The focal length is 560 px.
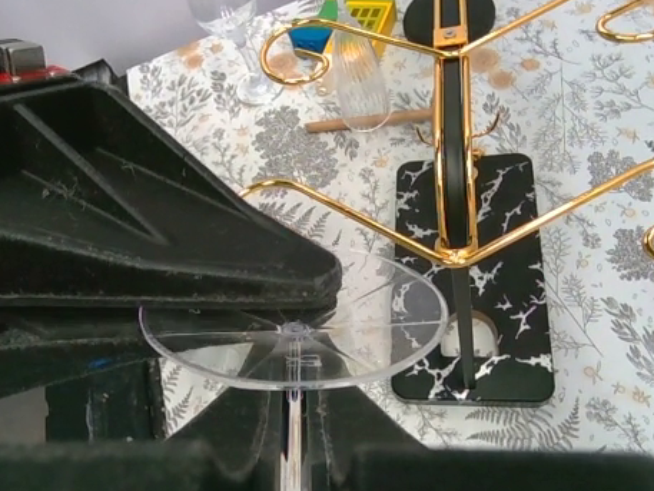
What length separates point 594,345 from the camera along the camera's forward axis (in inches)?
19.95

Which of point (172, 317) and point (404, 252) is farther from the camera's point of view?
point (404, 252)

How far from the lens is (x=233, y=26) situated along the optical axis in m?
0.671

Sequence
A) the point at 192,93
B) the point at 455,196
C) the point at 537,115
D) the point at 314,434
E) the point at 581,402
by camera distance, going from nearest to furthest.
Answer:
the point at 314,434
the point at 455,196
the point at 581,402
the point at 537,115
the point at 192,93

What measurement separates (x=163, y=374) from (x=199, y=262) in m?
0.519

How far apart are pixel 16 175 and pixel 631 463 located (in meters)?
0.128

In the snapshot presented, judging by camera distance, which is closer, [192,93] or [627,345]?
[627,345]

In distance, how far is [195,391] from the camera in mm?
569

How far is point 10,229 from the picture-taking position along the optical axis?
0.316 ft

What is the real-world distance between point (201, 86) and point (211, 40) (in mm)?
92

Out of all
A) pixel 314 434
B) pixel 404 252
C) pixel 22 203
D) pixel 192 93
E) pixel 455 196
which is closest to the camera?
pixel 314 434

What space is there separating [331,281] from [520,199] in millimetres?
496

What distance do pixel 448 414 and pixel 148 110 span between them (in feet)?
1.901

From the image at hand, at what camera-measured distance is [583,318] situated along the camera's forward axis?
52.0 centimetres

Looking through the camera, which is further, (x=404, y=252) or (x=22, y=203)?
(x=404, y=252)

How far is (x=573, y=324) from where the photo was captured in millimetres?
520

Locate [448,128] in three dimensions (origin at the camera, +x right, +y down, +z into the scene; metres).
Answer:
(0.066, -0.063, 0.311)

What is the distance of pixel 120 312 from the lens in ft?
0.368

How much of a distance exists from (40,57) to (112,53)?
81.7 cm

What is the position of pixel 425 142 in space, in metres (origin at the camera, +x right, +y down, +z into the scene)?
(0.113, -0.118, 0.658)

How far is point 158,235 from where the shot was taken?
0.111 meters

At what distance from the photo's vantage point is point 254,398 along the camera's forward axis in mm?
97

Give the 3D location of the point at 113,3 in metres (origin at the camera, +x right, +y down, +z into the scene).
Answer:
(-0.306, -0.346, 0.807)
